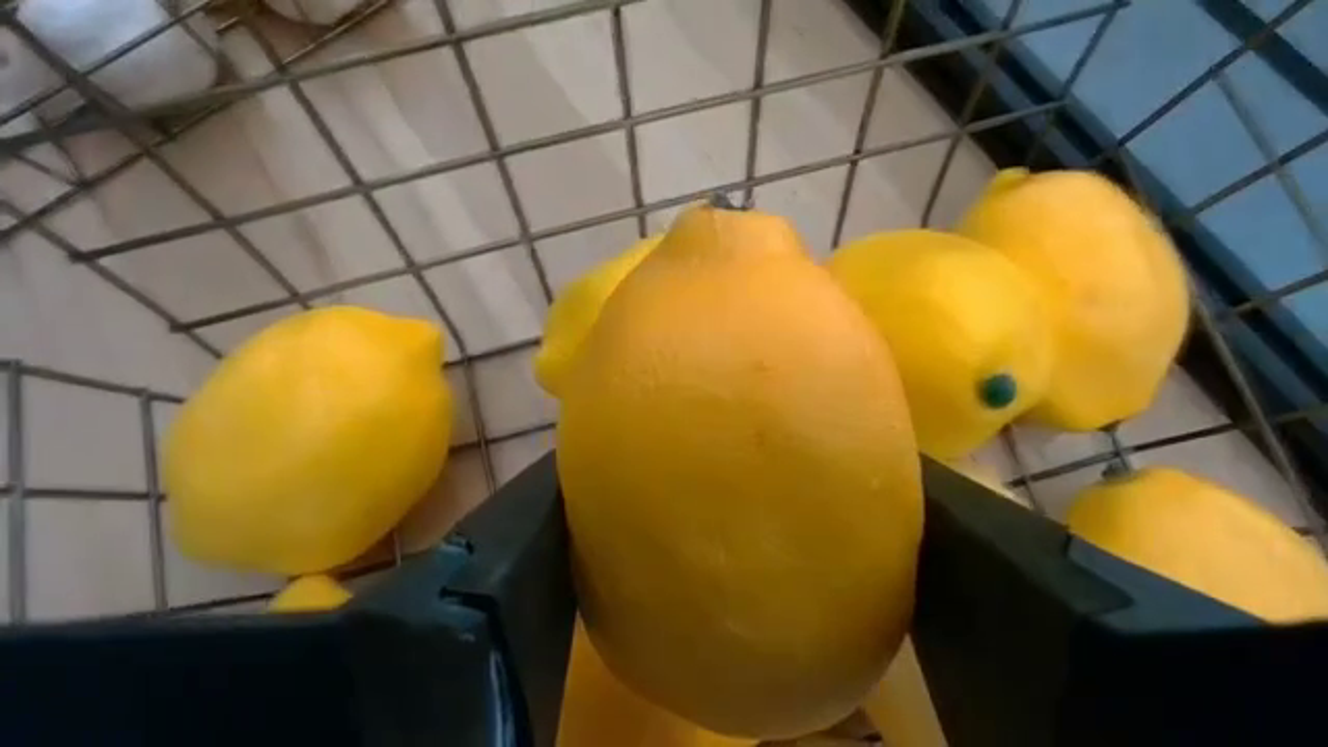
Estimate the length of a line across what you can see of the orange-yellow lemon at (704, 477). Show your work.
Actual size ≈ 4.4 cm
Edges: (564, 497), (915, 448)
Size in the image = √((915 - 564)² + (497 - 448)²) = 354 px
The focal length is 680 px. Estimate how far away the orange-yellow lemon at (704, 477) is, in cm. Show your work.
Depth = focal length × actual size / size in the image = 680 × 4.4 / 354 = 8.5 cm
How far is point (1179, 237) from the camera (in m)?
0.196
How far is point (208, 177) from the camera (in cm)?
20.3
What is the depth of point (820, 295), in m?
0.082
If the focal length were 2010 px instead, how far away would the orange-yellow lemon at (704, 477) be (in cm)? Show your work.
Depth = focal length × actual size / size in the image = 2010 × 4.4 / 354 = 25.0 cm
